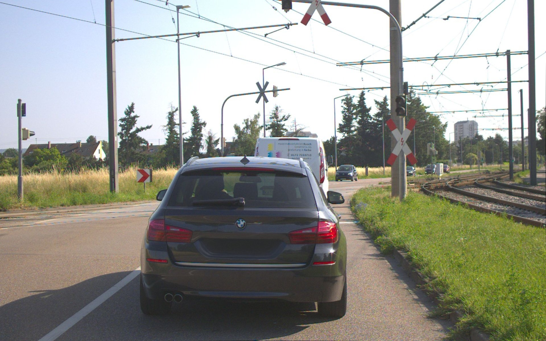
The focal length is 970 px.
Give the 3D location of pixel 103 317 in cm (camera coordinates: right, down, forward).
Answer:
(-152, 136, 884)

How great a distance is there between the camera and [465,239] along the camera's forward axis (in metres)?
13.8

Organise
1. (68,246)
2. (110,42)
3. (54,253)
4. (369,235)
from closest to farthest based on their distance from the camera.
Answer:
(54,253) → (68,246) → (369,235) → (110,42)

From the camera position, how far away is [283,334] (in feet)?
26.7

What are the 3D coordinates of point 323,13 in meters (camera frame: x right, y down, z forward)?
(1.38, -4.00, 25.62)

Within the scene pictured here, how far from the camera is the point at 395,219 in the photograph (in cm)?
1822

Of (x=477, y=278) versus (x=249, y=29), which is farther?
(x=249, y=29)

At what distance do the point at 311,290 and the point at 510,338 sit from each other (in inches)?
64.2

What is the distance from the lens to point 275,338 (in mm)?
8084

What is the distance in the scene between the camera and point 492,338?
24.6 ft

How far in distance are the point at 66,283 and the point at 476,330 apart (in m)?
5.26

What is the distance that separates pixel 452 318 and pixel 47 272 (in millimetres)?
5440

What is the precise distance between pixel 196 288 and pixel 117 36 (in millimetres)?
28791

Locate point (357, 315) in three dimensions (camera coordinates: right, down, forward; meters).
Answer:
(0.83, 1.41, 9.30)

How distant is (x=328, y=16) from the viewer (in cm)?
2560

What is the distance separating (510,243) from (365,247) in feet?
10.8

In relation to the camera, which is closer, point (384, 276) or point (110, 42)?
point (384, 276)

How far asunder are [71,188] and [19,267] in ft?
72.2

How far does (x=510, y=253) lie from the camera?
462 inches

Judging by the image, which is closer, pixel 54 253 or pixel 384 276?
pixel 384 276

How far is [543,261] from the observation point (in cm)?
1079

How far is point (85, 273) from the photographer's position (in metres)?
12.1

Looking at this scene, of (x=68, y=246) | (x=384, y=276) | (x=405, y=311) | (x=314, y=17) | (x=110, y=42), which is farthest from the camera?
(x=110, y=42)
